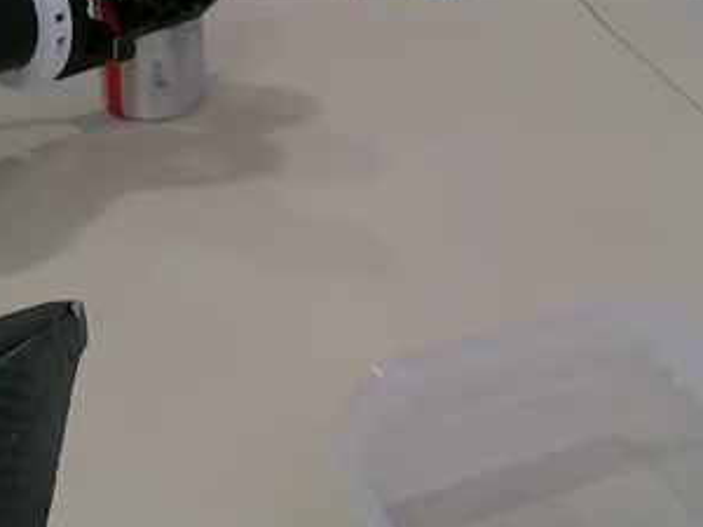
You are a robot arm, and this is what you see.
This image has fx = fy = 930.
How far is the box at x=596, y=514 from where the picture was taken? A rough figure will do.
The box at x=596, y=514 has a depth from the camera of 28 cm.

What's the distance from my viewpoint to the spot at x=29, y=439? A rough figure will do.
In this image, the depth of the spot at x=29, y=439 is roughly 8 cm.

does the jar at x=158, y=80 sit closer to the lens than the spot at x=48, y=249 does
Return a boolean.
False

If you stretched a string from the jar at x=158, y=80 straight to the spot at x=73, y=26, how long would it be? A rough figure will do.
From the jar at x=158, y=80 to the spot at x=73, y=26 it is 7 cm.

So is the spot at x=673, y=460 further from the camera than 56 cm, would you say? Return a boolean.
False

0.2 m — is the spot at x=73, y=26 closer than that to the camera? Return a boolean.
False

